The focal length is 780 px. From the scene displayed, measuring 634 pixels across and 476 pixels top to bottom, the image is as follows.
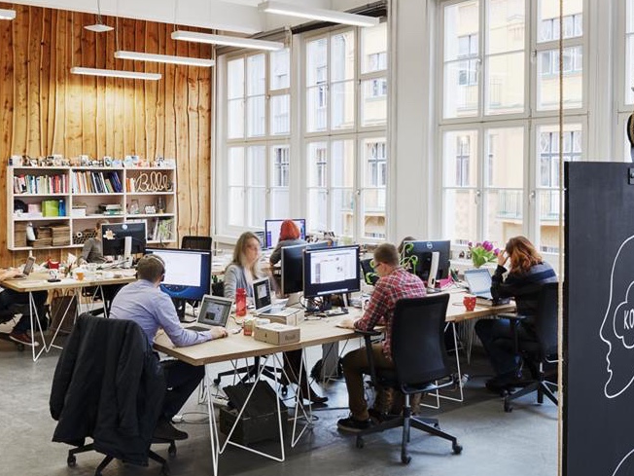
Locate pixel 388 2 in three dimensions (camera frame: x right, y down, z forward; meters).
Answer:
(0.86, -2.79, 9.20)

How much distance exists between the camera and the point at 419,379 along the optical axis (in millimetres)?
4952

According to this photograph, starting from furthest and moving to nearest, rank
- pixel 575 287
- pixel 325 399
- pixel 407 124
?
pixel 407 124 > pixel 325 399 > pixel 575 287

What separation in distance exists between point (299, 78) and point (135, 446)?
7.59m

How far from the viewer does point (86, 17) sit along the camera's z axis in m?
12.0

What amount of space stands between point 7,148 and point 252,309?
6631mm

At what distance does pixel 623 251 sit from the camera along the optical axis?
7.03ft

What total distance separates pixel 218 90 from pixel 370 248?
5.27 metres

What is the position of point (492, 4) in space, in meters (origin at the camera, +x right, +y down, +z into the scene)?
(1.86, -2.47, 8.12)

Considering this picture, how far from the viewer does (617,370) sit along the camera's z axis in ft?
7.09

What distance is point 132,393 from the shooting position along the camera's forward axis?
4494 millimetres

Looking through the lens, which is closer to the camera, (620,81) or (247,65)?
(620,81)

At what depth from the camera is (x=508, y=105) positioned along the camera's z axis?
797cm

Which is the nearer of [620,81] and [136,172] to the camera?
[620,81]

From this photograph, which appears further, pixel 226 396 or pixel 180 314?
pixel 180 314

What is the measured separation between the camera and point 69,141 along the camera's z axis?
39.4ft

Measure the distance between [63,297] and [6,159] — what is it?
3.48 m

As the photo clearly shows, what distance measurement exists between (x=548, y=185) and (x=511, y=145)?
0.67 metres

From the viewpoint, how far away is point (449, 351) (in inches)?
296

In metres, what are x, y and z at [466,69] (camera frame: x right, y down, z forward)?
(1.65, -1.85, 8.48)

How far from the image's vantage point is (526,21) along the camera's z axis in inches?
302

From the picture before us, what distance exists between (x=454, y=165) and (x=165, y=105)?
5.98 metres

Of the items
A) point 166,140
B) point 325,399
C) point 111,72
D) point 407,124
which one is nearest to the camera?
point 325,399
